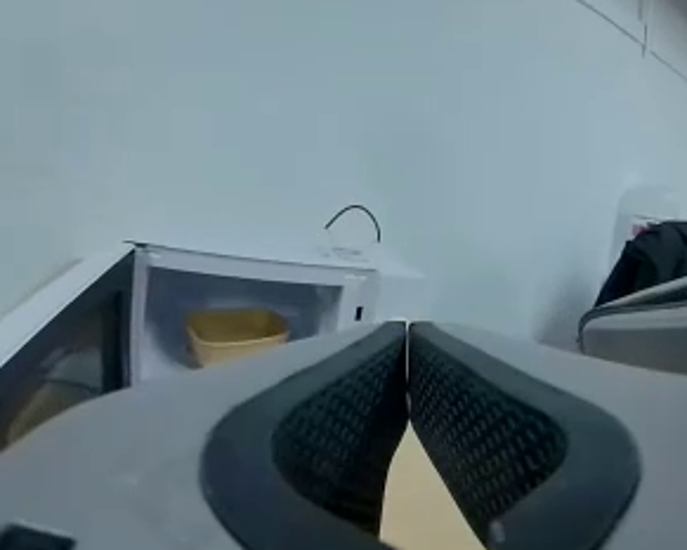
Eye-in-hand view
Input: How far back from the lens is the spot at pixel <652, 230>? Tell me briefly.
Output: The camera is 0.689 meters from the spot at pixel <652, 230>.
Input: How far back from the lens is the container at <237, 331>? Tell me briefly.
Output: The camera is 0.636 meters from the container at <237, 331>.
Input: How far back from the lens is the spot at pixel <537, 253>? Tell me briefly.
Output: The camera is 1.367 meters from the spot at pixel <537, 253>.
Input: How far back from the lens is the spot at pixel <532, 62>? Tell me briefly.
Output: The camera is 1.075 meters from the spot at pixel <532, 62>.
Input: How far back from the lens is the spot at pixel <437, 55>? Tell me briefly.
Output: The camera is 0.970 meters from the spot at pixel <437, 55>.
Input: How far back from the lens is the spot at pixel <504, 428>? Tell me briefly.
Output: The camera is 0.074 meters from the spot at pixel <504, 428>.
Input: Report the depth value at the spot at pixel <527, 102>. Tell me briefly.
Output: Depth: 1.127 meters.
